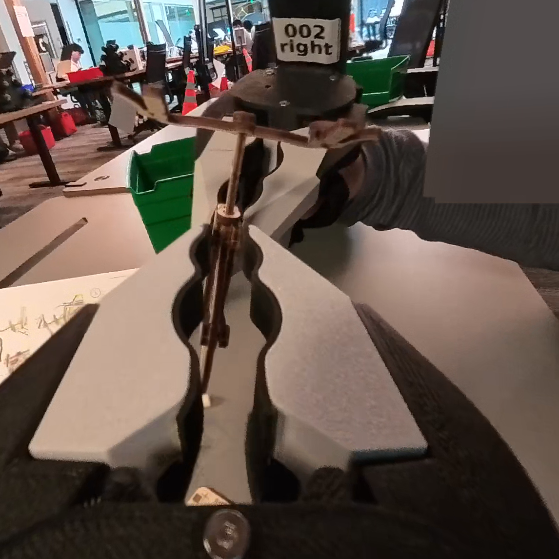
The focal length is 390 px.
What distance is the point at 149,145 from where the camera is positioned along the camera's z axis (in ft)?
3.424

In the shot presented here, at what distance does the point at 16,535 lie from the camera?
5.0cm

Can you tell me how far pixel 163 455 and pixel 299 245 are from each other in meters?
0.429

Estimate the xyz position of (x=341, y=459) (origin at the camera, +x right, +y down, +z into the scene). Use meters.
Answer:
(0.009, 0.029, 0.066)

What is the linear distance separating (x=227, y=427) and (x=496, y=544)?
23.5 centimetres

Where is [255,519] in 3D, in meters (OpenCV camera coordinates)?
(-0.004, 0.032, 0.053)

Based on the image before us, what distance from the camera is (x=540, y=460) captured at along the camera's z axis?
0.245 metres

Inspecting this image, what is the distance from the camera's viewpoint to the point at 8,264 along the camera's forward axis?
524mm

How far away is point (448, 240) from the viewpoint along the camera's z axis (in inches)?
13.11

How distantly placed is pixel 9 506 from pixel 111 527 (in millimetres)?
17

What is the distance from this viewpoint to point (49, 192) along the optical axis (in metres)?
3.206

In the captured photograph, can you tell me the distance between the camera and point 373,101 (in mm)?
1011

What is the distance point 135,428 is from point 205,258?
0.064 metres

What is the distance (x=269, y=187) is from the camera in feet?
0.600

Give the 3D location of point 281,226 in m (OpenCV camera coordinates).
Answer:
(-0.001, -0.024, 0.178)

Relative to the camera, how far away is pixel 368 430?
70 mm
